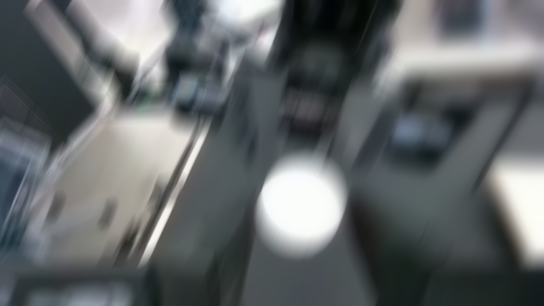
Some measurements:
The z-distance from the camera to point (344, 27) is 15.4 cm.
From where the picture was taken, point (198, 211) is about 47.6 cm away.
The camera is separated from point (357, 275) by 36.2 cm.
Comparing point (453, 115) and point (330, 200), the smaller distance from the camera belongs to point (330, 200).
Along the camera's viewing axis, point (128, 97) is 72.3 cm out.
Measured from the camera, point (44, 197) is 176.5 cm away.
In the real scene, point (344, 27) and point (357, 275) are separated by 32.1 cm, point to point.
